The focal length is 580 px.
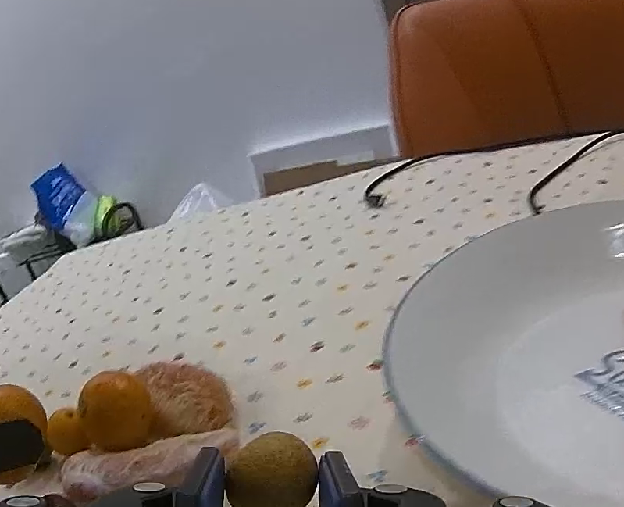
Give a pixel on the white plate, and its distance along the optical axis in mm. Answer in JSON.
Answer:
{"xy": [517, 433], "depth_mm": 200}

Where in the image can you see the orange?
(5,417)

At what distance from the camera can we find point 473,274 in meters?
0.265

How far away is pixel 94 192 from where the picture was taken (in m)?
2.037

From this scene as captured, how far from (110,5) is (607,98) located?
1.621m

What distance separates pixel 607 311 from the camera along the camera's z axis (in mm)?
248

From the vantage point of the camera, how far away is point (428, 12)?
25.50 inches

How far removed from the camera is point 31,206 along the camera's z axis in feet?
6.971

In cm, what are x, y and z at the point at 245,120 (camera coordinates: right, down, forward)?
(-20.7, -42.7, 182.7)

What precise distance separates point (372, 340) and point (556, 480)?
135 mm

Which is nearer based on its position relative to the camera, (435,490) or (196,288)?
(435,490)

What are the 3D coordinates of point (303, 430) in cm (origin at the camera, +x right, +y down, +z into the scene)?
(-0.3, 7.6, 24.5)

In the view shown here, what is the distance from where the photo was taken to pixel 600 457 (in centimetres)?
17.7

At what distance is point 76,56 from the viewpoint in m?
1.836

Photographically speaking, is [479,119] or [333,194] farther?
[479,119]

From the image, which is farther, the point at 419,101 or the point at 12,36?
the point at 12,36

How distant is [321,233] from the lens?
1.507 feet

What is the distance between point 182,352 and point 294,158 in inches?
59.85

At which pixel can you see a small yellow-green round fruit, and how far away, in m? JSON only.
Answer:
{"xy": [271, 476], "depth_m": 0.123}

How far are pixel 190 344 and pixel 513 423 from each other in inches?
8.33
